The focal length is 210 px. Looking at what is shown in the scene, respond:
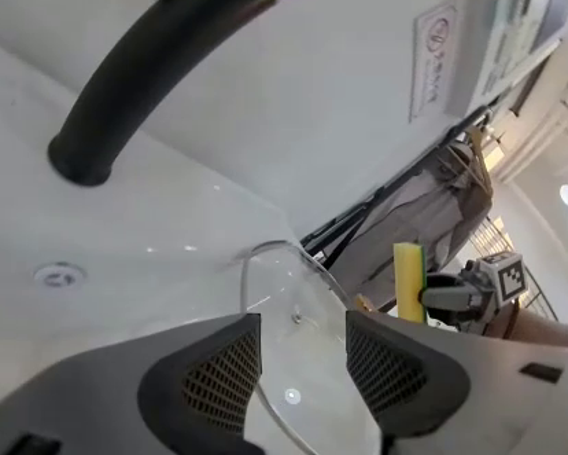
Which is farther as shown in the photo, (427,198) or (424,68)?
(427,198)

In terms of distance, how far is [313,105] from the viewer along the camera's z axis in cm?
24.2

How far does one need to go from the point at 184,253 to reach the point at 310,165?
26.2 cm

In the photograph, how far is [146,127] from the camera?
0.168m

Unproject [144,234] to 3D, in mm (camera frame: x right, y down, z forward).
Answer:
(-91, 6, 124)

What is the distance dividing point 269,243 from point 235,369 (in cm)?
19.1

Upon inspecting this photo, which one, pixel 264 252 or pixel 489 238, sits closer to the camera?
pixel 264 252

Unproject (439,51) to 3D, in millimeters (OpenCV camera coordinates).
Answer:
(281, -320, 238)

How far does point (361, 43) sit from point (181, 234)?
0.298 m

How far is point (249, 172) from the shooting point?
28.9 cm

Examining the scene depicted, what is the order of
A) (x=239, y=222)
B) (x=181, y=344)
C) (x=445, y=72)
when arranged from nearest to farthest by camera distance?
1. (x=181, y=344)
2. (x=239, y=222)
3. (x=445, y=72)

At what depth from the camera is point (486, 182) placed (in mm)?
510

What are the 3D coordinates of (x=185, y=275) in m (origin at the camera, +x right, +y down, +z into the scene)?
(-0.074, 0.037, 0.150)

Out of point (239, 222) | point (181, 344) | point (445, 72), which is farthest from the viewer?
point (445, 72)

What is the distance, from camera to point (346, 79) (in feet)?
0.748

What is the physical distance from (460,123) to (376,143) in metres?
0.356

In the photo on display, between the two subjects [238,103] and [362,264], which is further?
[362,264]

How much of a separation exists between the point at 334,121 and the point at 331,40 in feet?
0.396

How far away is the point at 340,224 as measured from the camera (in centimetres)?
56.4

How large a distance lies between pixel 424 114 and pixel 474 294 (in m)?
0.405

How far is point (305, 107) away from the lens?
0.790 feet

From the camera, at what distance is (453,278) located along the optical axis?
0.295 metres

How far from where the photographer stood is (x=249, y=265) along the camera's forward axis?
205 mm
